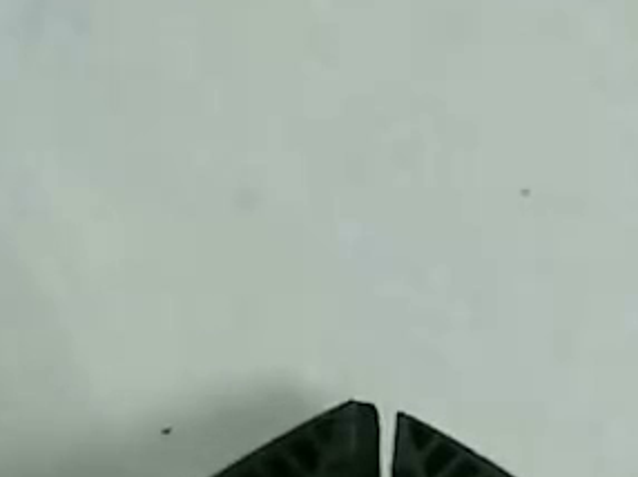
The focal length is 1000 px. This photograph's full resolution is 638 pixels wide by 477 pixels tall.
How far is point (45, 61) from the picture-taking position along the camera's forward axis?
0.453 feet

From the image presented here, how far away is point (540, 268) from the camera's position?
0.445 ft

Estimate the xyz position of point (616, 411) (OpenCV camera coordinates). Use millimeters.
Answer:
(41, 24, 134)

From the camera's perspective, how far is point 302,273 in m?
0.135

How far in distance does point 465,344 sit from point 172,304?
0.128 ft

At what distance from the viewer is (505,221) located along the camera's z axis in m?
0.136

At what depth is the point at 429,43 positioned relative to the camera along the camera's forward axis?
0.139m

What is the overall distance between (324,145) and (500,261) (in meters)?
0.029

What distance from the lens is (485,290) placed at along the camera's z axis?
0.444ft

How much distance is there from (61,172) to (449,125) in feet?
0.169

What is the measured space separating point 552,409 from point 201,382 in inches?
1.86

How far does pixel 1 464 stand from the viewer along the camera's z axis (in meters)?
0.133

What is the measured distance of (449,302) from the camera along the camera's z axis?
0.443 feet

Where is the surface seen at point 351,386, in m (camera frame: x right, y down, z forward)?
(0.004, 0.020, 0.134)

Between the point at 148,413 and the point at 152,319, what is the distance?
12 millimetres

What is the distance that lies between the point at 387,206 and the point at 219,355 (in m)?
0.030

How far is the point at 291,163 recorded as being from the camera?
0.137m

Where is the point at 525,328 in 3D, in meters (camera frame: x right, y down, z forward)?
(0.028, 0.012, 0.135)
